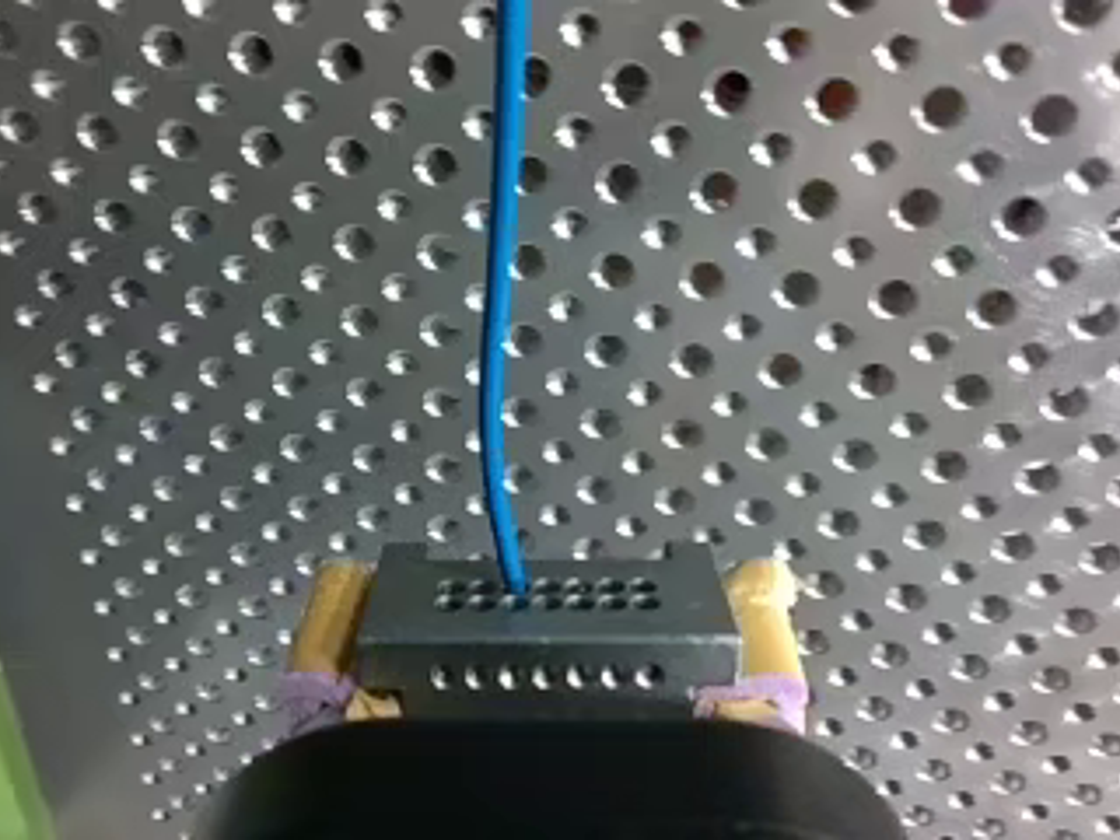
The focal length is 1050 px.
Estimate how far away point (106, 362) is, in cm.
27.6
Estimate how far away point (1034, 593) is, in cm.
25.8
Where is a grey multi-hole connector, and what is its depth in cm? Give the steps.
Position in the image: (600, 645)
Endpoints: (362, 630), (736, 630)
Span in the image = 736 - 362 = 374 px
True span ≈ 4.1 cm
Depth = focal length · true span / span in the image = 1050 · 4.1 / 374 = 11.5 cm
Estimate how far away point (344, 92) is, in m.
0.224
